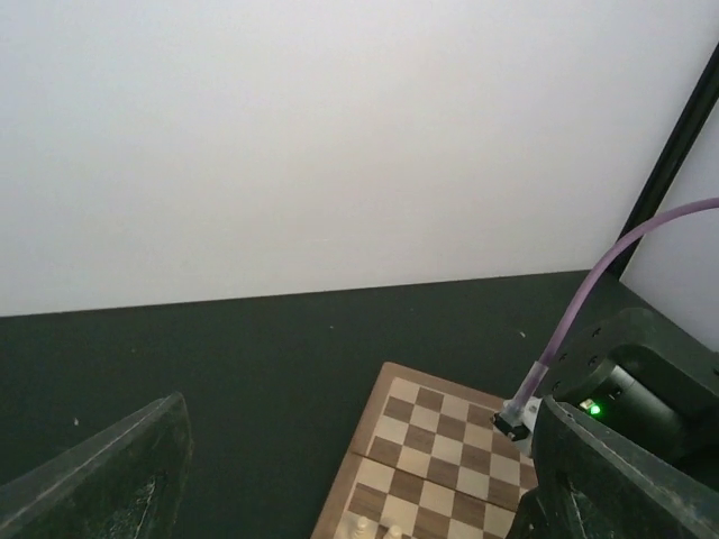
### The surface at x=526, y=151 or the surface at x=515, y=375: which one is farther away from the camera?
the surface at x=526, y=151

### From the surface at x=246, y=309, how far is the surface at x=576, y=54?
61.4 cm

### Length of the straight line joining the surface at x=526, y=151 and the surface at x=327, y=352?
45.2 cm

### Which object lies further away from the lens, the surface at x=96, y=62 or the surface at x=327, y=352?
the surface at x=327, y=352

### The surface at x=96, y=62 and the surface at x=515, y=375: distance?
63.4 cm

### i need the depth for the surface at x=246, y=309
64.9 cm

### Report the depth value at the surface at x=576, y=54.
64.2 cm

